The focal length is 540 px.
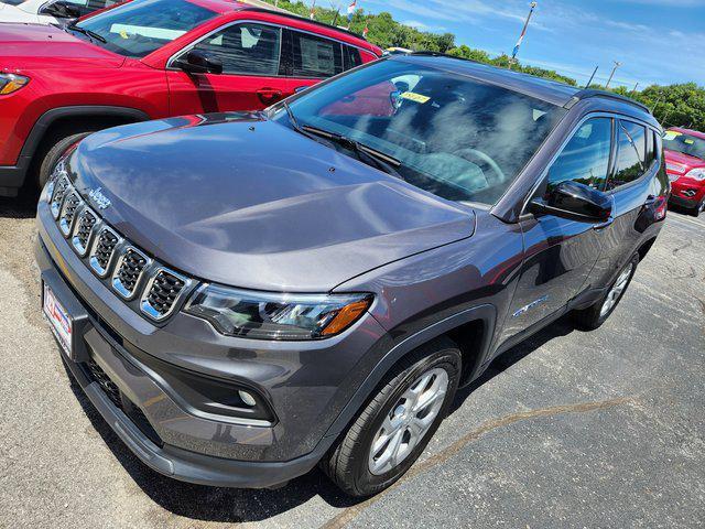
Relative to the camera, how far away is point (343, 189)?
2.20 meters

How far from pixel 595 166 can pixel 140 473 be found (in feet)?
9.43

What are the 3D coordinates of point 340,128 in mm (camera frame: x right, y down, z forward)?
(-63, -740, 2947)

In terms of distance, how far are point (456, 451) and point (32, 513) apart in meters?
1.87

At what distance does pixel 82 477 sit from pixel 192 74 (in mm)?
3327

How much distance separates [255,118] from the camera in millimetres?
3113

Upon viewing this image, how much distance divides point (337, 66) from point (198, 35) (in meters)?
1.62

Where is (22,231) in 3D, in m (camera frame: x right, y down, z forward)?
(-2.38, -0.23, 3.91)

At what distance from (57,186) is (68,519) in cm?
135

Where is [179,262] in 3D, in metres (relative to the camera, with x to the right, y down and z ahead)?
(-0.54, -0.01, 1.70)

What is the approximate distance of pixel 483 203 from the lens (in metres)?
2.42

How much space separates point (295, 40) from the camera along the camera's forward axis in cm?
523

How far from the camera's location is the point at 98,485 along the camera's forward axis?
2.11 m

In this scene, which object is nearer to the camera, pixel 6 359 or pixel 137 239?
pixel 137 239

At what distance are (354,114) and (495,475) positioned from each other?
2.07m

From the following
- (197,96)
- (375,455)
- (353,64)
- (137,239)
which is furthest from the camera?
(353,64)

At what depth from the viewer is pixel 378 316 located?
178cm

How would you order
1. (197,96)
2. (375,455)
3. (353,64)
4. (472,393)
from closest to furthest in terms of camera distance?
(375,455), (472,393), (197,96), (353,64)

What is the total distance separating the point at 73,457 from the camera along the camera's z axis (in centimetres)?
221

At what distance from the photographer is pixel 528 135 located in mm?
2664

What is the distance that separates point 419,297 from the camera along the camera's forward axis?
1.91 meters

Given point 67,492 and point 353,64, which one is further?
point 353,64

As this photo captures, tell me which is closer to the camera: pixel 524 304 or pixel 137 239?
pixel 137 239
